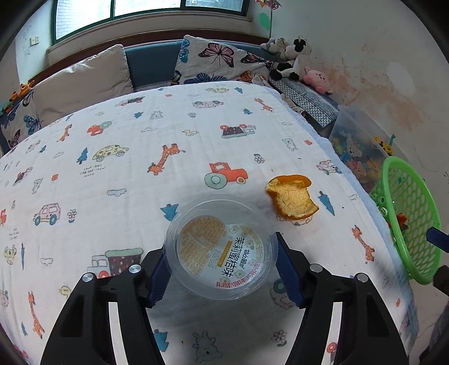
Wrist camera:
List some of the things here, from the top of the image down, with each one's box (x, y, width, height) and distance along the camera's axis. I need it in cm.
- butterfly print pillow: [171, 35, 101, 50], 73.6 cm
- black and white plush toy: [270, 37, 41, 44], 79.3 cm
- pink plush toy: [303, 66, 30, 29], 77.7 cm
- clear plastic storage box: [329, 106, 64, 87], 56.7 cm
- orange peel: [266, 175, 53, 45], 15.4 cm

